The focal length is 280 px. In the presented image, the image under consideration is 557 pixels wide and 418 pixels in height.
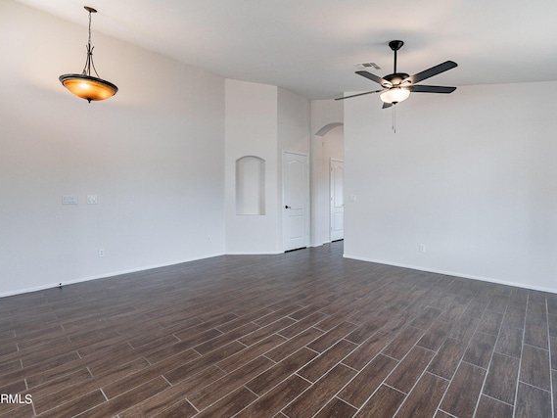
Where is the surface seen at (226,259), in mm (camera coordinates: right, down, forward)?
(-1019, 998, 5448)

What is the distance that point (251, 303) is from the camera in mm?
3265

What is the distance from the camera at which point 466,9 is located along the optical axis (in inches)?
108

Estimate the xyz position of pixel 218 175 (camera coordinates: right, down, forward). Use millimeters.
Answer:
(-1243, -689, 5774)

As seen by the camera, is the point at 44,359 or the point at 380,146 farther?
the point at 380,146

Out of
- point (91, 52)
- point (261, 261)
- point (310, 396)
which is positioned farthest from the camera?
point (261, 261)

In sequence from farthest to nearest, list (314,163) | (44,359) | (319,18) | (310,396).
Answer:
(314,163), (319,18), (44,359), (310,396)

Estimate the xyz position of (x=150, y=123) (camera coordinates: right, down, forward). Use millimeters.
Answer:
(-2158, -1430, 4660)

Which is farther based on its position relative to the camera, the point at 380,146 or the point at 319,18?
the point at 380,146

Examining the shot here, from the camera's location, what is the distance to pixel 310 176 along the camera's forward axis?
23.0 ft

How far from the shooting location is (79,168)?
393 centimetres

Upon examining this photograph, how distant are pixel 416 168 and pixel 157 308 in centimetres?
458

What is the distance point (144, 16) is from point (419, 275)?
5.36 m

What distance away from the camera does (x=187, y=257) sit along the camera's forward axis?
525cm

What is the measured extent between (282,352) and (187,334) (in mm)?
912

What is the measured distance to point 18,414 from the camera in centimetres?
158

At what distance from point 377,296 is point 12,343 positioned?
3.74 meters

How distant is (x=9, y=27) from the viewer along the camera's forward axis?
3343 mm

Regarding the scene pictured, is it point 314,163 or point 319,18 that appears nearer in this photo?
point 319,18

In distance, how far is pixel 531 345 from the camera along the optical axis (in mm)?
2466

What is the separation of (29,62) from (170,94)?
190 cm

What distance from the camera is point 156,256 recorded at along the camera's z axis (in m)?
4.80

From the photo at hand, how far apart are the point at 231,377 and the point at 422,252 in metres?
4.12
